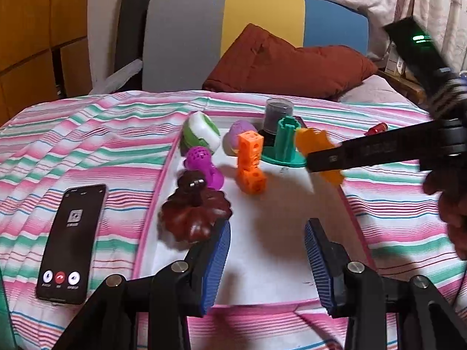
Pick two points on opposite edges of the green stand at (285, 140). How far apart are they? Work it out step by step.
Real span ≈ 6.5 cm
Opposite edges: (282, 165), (288, 116)
Apparent span = sqrt((288 - 282)^2 + (165 - 116)^2) = 49 px
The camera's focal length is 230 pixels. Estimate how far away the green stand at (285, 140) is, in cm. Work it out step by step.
Depth = focal length * real span / apparent span = 230 * 6.5 / 49 = 30.5 cm
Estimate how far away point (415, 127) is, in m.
0.10
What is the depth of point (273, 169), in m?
0.29
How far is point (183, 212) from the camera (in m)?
0.17
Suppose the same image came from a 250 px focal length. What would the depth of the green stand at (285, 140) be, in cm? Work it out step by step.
Depth = focal length * real span / apparent span = 250 * 6.5 / 49 = 33.2 cm
